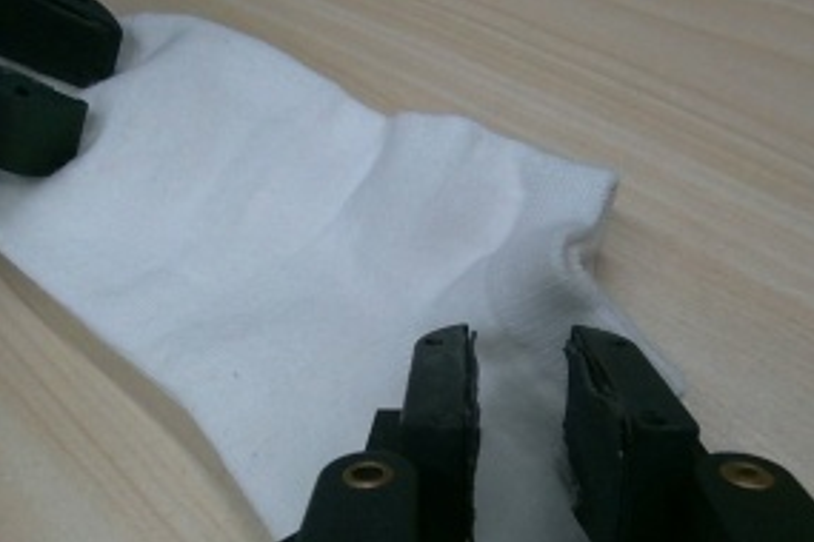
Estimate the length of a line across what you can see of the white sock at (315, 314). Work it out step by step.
Actual span ≈ 8.4 cm
Edge pixels: (201, 425), (498, 137)
Span in the image = √((498 − 201)² + (425 − 137)²) = 414 px
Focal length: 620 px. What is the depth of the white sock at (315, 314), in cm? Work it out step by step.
Depth = focal length × actual span ÷ span in the image = 620 × 8.4 ÷ 414 = 12.6 cm
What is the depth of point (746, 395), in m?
0.116
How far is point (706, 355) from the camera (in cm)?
12.1
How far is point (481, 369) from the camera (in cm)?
10.3
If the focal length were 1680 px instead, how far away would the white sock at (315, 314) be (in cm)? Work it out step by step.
Depth = focal length × actual span ÷ span in the image = 1680 × 8.4 ÷ 414 = 34.1 cm
